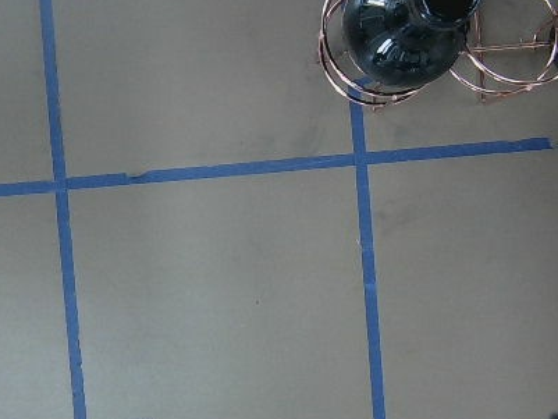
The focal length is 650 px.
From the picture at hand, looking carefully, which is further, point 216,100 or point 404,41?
point 216,100

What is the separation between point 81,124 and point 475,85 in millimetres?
318

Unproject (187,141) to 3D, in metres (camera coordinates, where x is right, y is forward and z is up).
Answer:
(-0.074, 0.523, 0.055)

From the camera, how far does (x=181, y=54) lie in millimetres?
519

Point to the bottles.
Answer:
(409, 20)

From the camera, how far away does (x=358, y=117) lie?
1.695ft

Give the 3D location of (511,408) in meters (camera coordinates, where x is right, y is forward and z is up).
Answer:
(0.189, 0.524, -0.162)

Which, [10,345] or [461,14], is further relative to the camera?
[10,345]

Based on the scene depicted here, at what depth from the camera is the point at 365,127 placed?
0.517 metres

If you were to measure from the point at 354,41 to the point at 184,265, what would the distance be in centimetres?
24.8

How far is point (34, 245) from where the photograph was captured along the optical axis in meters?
0.533

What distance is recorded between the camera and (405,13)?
0.321 metres

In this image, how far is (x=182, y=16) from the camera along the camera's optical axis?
20.38 inches

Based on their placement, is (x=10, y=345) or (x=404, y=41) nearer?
(x=404, y=41)

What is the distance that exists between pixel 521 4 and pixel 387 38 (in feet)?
0.735

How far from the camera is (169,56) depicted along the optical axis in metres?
0.520

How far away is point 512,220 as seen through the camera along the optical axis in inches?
20.32

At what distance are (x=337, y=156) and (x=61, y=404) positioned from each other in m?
0.302
